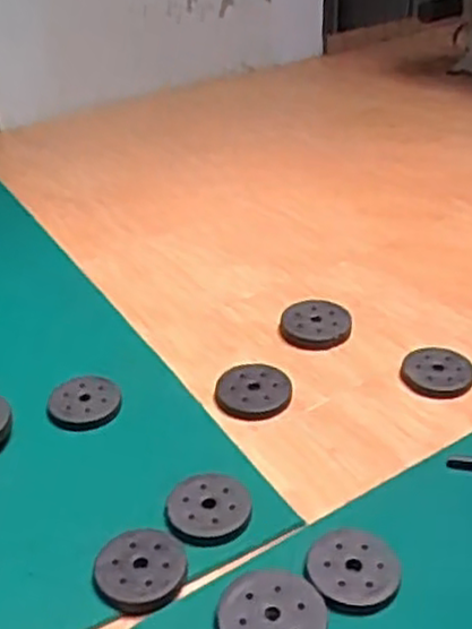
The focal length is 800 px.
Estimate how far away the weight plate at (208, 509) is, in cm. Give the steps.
Edges: (165, 509), (252, 509)
Actual size: about 18.2 cm
Size in pixels = 252 - 165 = 87 px
Distance = focal length * actual size / size in pixels = 800 * 18.2 / 87 = 167.4 cm
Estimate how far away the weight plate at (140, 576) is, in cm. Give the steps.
Edges: (92, 571), (188, 571)
Actual size: about 18.6 cm
Size in pixels = 188 - 92 = 96 px
Distance = focal length * actual size / size in pixels = 800 * 18.6 / 96 = 155.0 cm
